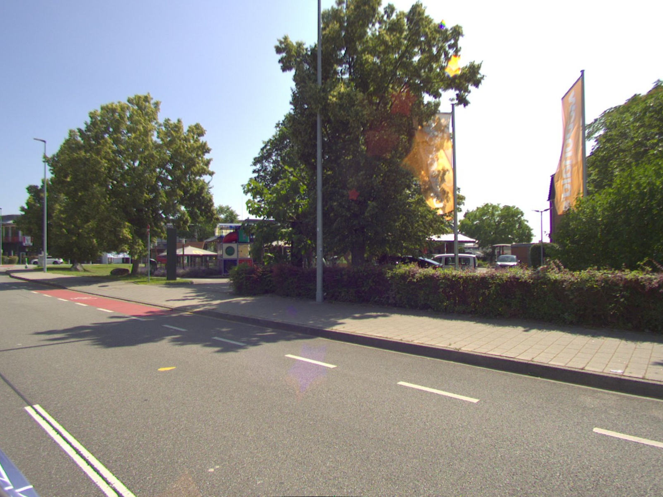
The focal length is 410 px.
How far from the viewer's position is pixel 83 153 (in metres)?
21.1

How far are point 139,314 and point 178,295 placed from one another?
191 inches

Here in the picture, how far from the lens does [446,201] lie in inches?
542

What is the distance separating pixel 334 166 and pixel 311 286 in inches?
144

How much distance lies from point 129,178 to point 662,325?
27081 millimetres

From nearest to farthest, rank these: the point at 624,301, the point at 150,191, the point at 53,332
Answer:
the point at 624,301 < the point at 53,332 < the point at 150,191

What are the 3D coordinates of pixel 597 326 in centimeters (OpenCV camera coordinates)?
(479, 137, 761)

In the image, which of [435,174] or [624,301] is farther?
[435,174]

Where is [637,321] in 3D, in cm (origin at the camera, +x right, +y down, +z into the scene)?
(529, 123, 734)

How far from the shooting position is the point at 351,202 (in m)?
11.8

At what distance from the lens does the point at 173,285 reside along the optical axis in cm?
2085

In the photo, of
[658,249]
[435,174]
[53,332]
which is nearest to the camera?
[53,332]

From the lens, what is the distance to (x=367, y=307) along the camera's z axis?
1067 cm

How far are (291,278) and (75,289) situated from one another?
40.5 ft

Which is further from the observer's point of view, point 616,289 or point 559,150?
point 559,150

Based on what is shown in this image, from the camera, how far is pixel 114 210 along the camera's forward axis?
2116 centimetres

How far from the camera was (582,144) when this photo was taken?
1105 cm

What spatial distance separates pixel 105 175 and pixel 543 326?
71.0 feet

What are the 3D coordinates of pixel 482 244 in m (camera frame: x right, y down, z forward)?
(27.88, -0.70, 77.68)

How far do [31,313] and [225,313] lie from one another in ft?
17.3

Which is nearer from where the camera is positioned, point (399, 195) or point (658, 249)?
point (658, 249)

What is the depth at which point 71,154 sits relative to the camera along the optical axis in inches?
924

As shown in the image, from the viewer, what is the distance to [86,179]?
21.7 metres
